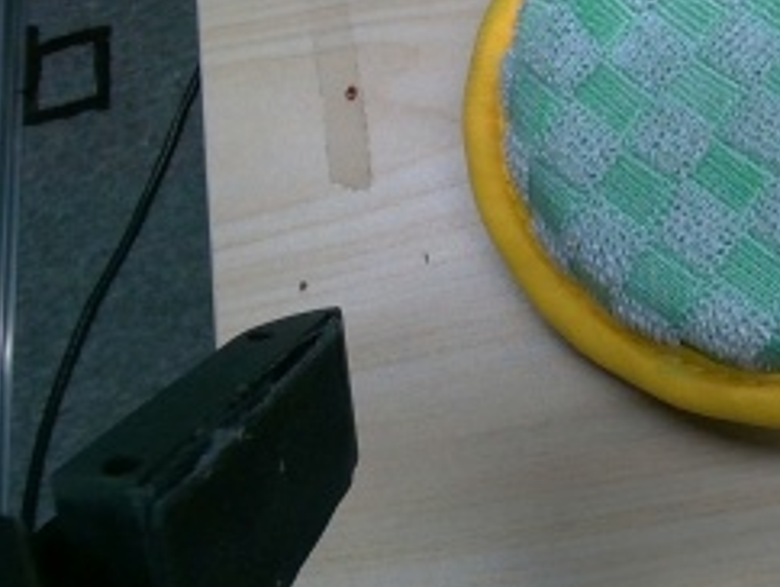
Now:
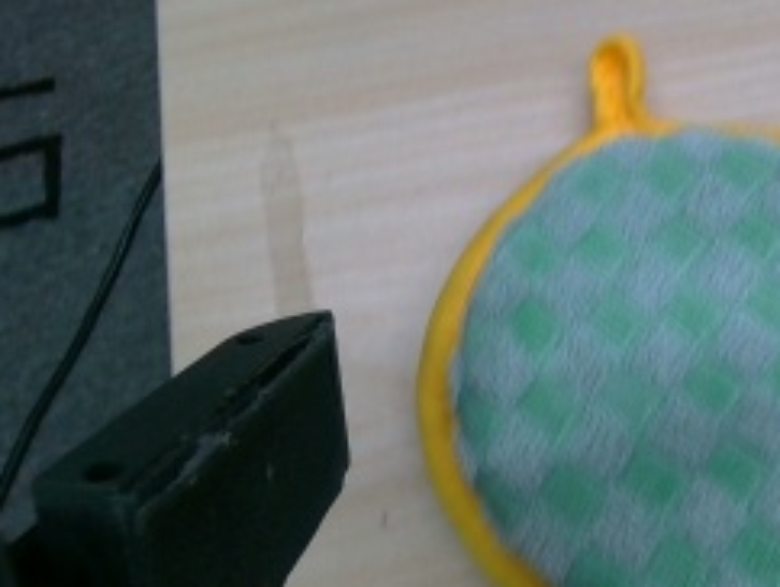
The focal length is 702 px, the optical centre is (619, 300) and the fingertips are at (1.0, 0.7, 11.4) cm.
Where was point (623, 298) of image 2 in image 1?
out of view
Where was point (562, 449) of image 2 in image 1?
[626, 144]
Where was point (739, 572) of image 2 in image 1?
out of view
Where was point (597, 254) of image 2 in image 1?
out of view
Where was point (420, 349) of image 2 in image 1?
[467, 65]
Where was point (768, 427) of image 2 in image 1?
out of view
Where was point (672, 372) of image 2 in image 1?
[755, 64]
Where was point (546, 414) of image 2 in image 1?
[609, 108]
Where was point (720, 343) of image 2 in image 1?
out of view
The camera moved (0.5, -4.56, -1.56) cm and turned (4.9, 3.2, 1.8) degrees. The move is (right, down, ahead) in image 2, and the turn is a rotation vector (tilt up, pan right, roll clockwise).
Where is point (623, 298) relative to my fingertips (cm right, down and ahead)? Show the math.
Match in image 1: out of view, so can't triangulate
Depth ≈ 14.6 cm
Right of the camera = (x - centre x) · depth / focal length = (623 - 619) · 14.6 / 702 = 0.1 cm
Down from the camera = (y - centre y) · depth / focal length = (298 - 300) · 14.6 / 702 = 0.0 cm
Offset = (right, down, depth) - fingertips = (0.1, 0.0, 14.6) - (1.0, 0.7, 11.4) = (-0.9, -0.7, 3.2) cm
Would closing now pinch that exact spot? no
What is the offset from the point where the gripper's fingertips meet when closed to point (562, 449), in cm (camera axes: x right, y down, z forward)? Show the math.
Match in image 1: (626, 144)
Lens distortion: small
With the camera's turn undone = (626, 144) rotated by (-4.9, -3.2, -1.8) degrees = (583, 206)
Parallax in y = 206 - 449 = -243 px
Pixels from centre = 206 - 300 = -94 px
Depth = (focal length · move down - pixels from centre · move ahead) / parallax = (702 · (-4.56) - (-94) · (-1.56)) / (-243) = (-3201.12 - 146.64) / (-243) = -3347.76 / (-243) = 13.8 cm
Right of the camera = (x - centre x) · depth / focal length = (562 - 619) · 13.8 / 702 = -1.1 cm
Down from the camera = (y - centre y) · depth / focal length = (449 - 300) · 13.8 / 702 = 2.9 cm
Offset = (right, down, depth) - fingertips = (-1.1, 2.9, 13.8) - (1.0, 0.7, 11.4) = (-2.1, 2.2, 2.4) cm
Would closing now pinch that exact spot? no
